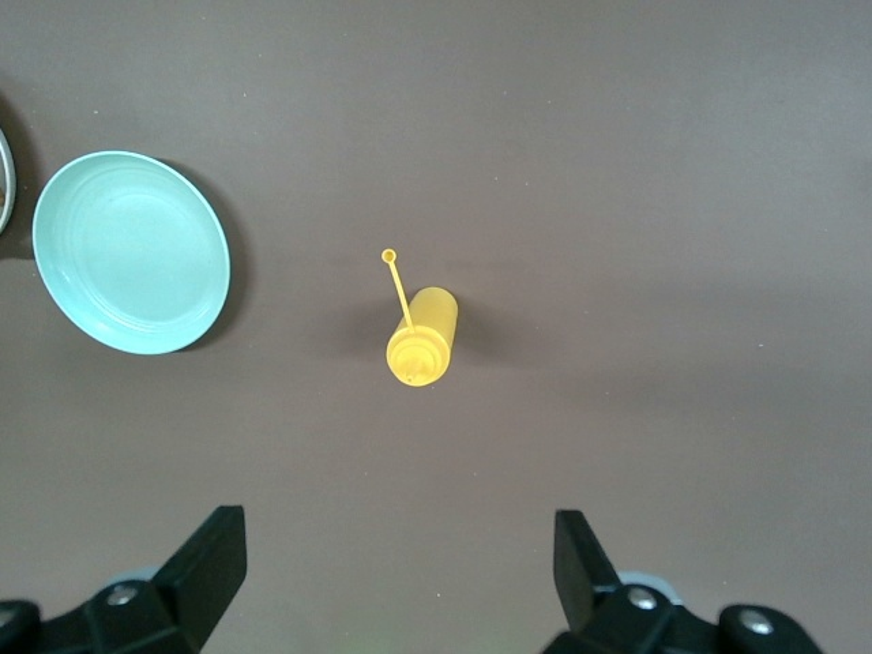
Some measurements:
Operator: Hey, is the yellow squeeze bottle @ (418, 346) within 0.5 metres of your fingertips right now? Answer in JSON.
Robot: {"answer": true}
